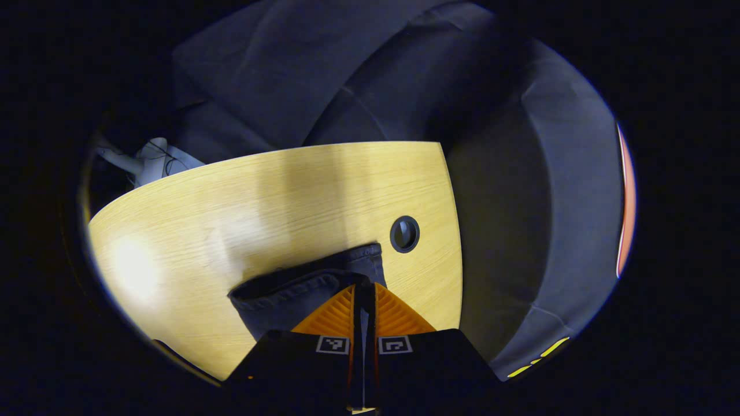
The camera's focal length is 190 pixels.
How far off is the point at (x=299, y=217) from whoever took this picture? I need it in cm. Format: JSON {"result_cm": 19.3}
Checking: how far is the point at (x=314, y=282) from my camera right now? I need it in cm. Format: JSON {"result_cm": 16.5}
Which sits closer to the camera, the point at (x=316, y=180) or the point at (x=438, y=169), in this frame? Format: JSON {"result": "point at (x=316, y=180)"}
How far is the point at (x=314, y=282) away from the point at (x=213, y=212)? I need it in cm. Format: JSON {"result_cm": 13.4}
